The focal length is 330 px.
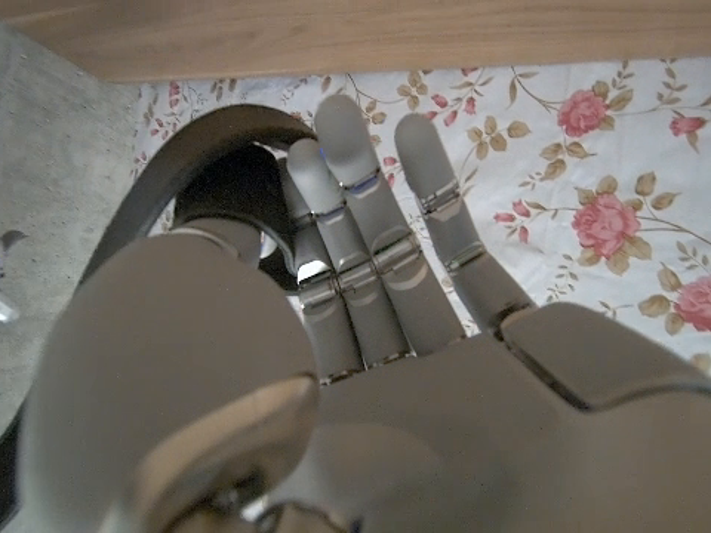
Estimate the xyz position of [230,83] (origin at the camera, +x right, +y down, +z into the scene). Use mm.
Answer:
(-239, -319, 631)

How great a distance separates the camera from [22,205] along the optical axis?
660mm

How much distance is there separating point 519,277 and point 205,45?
1.820ft

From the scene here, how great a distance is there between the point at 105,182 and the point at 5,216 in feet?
0.642

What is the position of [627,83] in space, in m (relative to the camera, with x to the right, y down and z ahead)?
(0.293, -0.181, 0.364)

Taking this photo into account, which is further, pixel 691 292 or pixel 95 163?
pixel 95 163

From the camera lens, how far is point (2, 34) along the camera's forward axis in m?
0.603

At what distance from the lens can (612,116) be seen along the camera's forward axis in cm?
36.6

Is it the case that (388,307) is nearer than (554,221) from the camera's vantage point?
Yes

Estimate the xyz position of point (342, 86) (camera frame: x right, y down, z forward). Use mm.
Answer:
(-20, -257, 519)

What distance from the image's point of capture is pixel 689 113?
13.33 inches

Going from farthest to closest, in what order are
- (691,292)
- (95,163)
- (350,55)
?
(95,163), (350,55), (691,292)

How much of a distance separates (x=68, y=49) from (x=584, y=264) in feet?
3.072

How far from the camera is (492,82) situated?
1.394 ft

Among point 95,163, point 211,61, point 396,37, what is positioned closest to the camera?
point 396,37

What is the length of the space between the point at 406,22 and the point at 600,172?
10.43 inches

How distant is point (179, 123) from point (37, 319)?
503mm

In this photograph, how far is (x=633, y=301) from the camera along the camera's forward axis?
13.28 inches

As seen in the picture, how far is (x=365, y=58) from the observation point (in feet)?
1.524

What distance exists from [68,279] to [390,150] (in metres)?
0.780

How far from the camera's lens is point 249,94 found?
60.7cm

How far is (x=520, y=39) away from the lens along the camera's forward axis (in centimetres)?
37.2

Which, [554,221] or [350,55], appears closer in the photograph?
[554,221]
